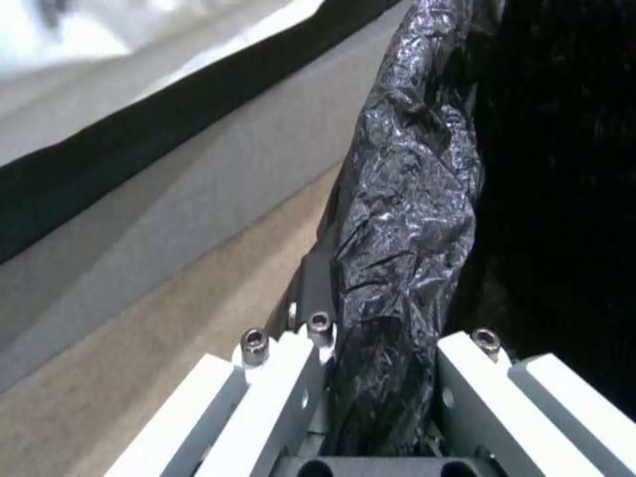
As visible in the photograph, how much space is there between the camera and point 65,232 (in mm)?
348

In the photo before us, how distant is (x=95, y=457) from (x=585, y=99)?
0.492 m

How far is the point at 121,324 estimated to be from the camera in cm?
44.1

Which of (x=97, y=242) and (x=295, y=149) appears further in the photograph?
(x=295, y=149)

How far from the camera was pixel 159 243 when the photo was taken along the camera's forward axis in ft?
1.438

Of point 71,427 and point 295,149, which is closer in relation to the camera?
point 71,427

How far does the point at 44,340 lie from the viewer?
1.278ft

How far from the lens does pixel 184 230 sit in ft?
1.493

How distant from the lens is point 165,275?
1.556ft

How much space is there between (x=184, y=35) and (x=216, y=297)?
287 millimetres

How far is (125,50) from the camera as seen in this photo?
218 millimetres

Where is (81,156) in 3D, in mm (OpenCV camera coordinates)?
(-200, -54, 270)

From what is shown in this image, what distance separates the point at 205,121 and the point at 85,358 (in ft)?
0.916

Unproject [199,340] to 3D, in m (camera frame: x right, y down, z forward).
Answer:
(-0.164, 0.100, 0.439)

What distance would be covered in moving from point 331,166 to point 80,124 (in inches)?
17.76

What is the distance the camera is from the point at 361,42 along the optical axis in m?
0.549

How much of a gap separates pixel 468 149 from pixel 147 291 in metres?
0.461

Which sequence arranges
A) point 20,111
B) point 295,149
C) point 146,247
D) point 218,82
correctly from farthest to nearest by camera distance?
point 295,149
point 146,247
point 218,82
point 20,111

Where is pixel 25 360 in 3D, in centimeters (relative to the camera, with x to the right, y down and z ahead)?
(-35.3, 10.7, 38.5)

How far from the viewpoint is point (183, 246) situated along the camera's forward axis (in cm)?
47.0

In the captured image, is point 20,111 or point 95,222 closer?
point 20,111

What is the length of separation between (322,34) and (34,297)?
0.435 meters

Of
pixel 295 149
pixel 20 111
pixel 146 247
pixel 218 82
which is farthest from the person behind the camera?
pixel 295 149
